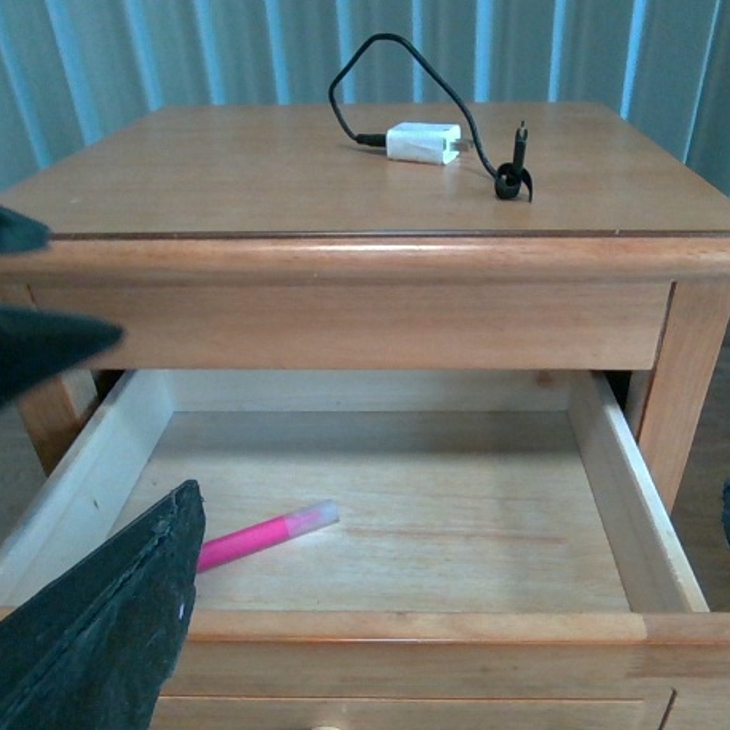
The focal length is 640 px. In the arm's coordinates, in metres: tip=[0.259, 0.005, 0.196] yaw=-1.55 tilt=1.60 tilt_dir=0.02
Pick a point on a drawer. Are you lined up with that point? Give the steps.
Drawer: at (370, 625)
Where the gripper would land if lowered vertically: below the image
Error right in the image: about -0.024 m
Error up in the image: about 0.090 m
Image right, in the arm's axes = (cos(yaw), sin(yaw)) = (cos(-1.55), sin(-1.55)) = (0.021, -1.000)
Image up, in the arm's axes = (-sin(yaw), cos(yaw)) = (1.000, 0.021)
Move = error right * image right + error up * image up = -0.024 * (0.021, -1.000) + 0.090 * (1.000, 0.021) = (0.089, 0.026) m
Target = tip + move = (0.259, 0.005) + (0.089, 0.026) = (0.348, 0.031) m
Length of the move = sqrt(0.089^2 + 0.026^2) = 0.093 m
Lined up (within 0.02 m)? 0.093 >= 0.02, so no
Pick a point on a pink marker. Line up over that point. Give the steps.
Pink marker: at (265, 536)
Where the gripper would land if lowered vertically: below the image
Error right in the image: about -0.104 m
Error up in the image: about 0.232 m
Image right, in the arm's axes = (cos(yaw), sin(yaw)) = (cos(-1.55), sin(-1.55)) = (0.021, -1.000)
Image up, in the arm's axes = (-sin(yaw), cos(yaw)) = (1.000, 0.021)
Move = error right * image right + error up * image up = -0.104 * (0.021, -1.000) + 0.232 * (1.000, 0.021) = (0.230, 0.109) m
Target = tip + move = (0.259, 0.005) + (0.230, 0.109) = (0.489, 0.114) m
Length of the move = sqrt(0.230^2 + 0.109^2) = 0.255 m
Lined up to begin with (within 0.02 m)? 0.255 >= 0.02, so no
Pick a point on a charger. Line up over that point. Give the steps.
Charger: at (424, 142)
Where the gripper would land if lowered vertically: below the image
Error right in the image: about 0.008 m
Error up in the image: about 0.402 m
Image right, in the arm's axes = (cos(yaw), sin(yaw)) = (cos(-1.55), sin(-1.55)) = (0.021, -1.000)
Image up, in the arm's axes = (-sin(yaw), cos(yaw)) = (1.000, 0.021)
Move = error right * image right + error up * image up = 0.008 * (0.021, -1.000) + 0.402 * (1.000, 0.021) = (0.402, 0.000) m
Target = tip + move = (0.259, 0.005) + (0.402, 0.000) = (0.661, 0.005) m
Length of the move = sqrt(0.402^2 + 0.000^2) = 0.402 m
Lined up to begin with (within 0.02 m)? 0.402 >= 0.02, so no
